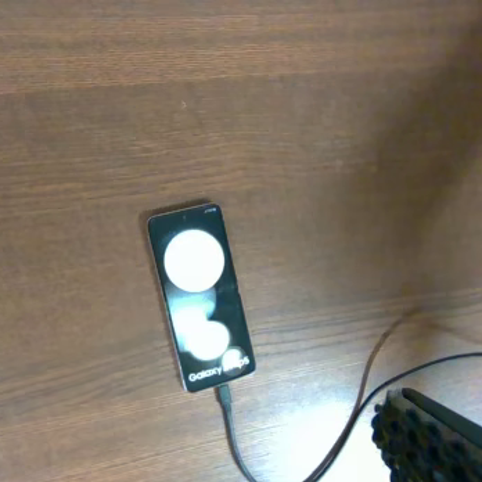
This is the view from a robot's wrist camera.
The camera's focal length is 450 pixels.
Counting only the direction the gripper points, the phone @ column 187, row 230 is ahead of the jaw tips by 0.304 m.
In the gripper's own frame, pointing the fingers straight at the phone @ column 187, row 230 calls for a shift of 0.006 m to the right and 0.092 m down.
